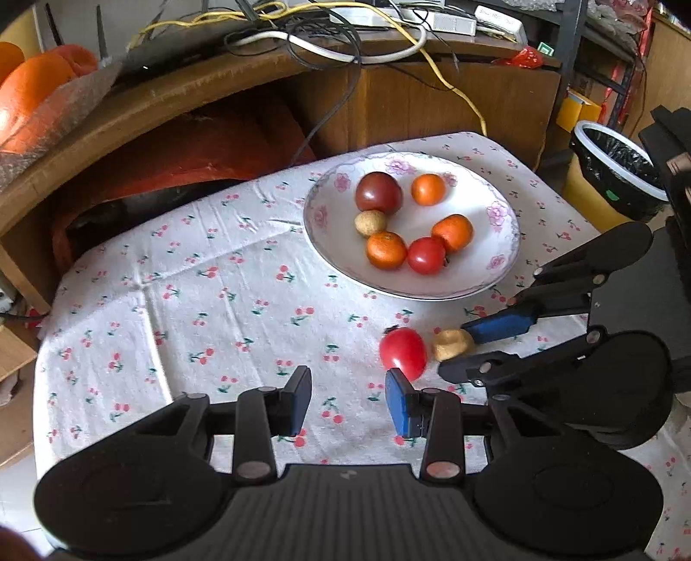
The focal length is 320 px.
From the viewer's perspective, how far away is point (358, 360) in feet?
0.70

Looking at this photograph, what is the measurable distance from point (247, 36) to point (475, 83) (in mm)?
301

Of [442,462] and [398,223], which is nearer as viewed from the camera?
[442,462]

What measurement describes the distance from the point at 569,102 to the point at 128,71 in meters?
1.09

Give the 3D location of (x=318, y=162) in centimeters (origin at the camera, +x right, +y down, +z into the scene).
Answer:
(-3.2, -14.8, 32.8)

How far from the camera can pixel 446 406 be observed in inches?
3.54

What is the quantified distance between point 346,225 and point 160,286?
0.17 meters

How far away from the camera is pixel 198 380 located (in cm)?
20.1

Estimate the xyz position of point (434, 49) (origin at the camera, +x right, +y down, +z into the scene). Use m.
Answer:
(0.104, -0.297, 0.288)

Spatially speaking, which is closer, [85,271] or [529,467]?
[529,467]

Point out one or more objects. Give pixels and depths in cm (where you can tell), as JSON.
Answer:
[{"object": "small tan fruit", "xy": [451, 344], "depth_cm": 19.8}, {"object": "flowered white plate", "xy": [496, 276], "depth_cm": 21.5}, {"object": "black-lined bin", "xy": [613, 172]}, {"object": "wooden desk", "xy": [215, 86], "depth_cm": 20.2}, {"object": "red tomato", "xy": [404, 353], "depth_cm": 19.3}]

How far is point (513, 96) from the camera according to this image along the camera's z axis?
0.39 meters

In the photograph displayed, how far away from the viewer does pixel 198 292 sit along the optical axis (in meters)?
0.24

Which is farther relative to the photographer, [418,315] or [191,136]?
[191,136]

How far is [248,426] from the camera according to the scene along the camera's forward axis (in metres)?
0.08

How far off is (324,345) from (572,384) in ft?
0.52

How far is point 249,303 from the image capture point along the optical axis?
0.787 ft

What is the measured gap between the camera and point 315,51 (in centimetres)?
22.2
